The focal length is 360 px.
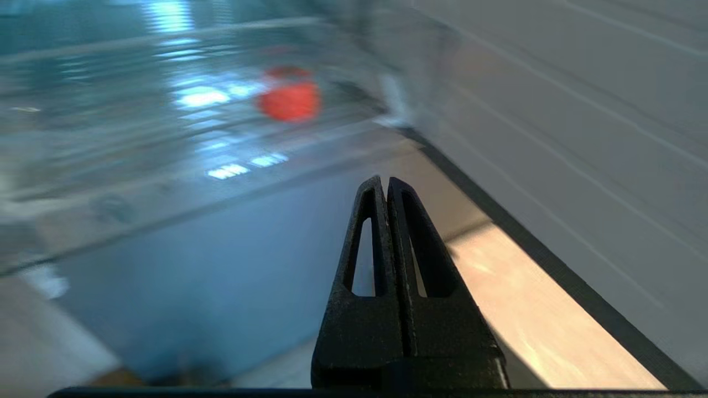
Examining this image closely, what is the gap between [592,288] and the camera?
0.36m
